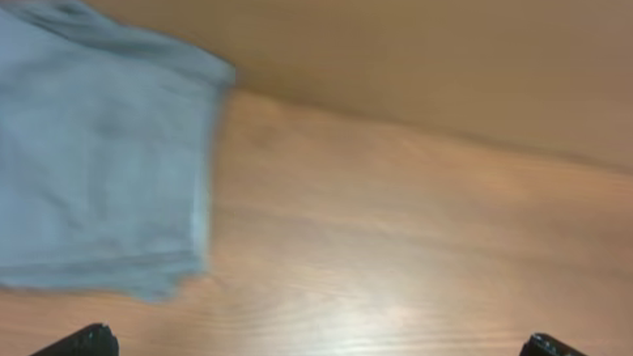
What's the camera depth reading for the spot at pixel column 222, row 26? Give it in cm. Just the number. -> 47.3
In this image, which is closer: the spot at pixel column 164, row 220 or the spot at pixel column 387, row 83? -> spot at pixel column 164, row 220
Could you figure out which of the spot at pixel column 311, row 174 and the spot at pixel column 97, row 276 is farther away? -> spot at pixel column 311, row 174
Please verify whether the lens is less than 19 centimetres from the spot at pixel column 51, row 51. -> No
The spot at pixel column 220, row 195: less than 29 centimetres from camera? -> No
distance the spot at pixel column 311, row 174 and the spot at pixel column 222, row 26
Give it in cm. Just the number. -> 20.1
